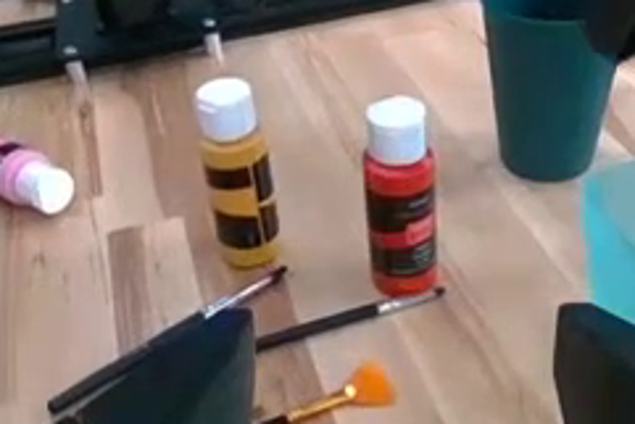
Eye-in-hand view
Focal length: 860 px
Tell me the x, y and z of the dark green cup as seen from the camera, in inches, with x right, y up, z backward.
(4.4, 2.4, -17.7)
